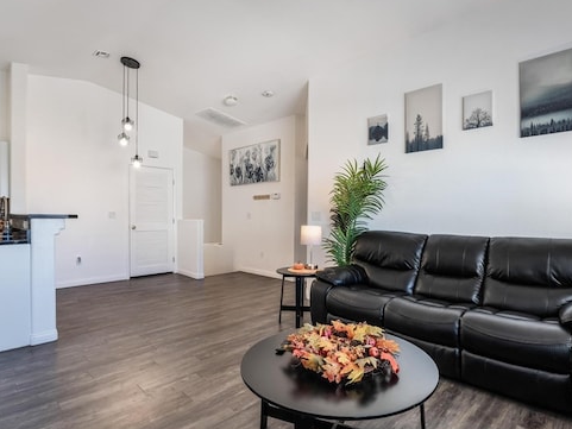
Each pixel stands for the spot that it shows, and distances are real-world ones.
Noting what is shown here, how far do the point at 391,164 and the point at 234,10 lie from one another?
7.53 ft

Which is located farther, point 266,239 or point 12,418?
point 266,239

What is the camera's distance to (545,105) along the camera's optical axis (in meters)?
2.80

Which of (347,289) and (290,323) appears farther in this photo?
(290,323)

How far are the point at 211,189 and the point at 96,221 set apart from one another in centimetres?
335

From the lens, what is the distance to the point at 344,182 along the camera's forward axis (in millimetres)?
3867

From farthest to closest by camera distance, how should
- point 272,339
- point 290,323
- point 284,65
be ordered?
point 284,65 → point 290,323 → point 272,339

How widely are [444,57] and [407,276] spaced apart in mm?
2241

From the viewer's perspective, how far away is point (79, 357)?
2.83 meters

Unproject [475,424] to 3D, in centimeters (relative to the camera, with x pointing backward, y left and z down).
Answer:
(-186, -107, 118)

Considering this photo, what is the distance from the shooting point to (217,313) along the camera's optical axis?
13.2ft

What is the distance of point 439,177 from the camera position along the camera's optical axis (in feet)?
11.3

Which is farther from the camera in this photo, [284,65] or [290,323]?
[284,65]

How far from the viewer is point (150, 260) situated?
20.8ft

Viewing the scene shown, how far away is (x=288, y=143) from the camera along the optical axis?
6034mm

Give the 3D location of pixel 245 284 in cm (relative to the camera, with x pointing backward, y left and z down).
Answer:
(-564, 66, 116)

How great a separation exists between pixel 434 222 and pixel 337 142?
161 cm

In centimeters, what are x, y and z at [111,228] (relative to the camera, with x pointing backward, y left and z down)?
(-590, 295, 24)

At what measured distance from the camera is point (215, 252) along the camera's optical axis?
6603 mm

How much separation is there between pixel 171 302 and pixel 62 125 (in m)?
3.32

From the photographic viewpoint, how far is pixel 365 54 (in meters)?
4.02

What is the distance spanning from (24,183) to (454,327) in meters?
5.65

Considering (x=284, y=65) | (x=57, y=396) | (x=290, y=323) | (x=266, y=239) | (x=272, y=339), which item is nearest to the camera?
(x=272, y=339)
